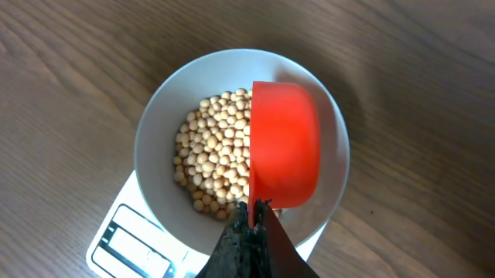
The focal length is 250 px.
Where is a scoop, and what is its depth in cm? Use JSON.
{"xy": [284, 149], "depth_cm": 9.5}
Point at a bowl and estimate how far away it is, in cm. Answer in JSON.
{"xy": [222, 72], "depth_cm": 16.3}
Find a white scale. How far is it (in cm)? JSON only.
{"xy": [134, 250], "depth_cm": 19.8}
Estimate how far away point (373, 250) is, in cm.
20.3
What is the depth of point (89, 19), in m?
0.255
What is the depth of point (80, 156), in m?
0.232
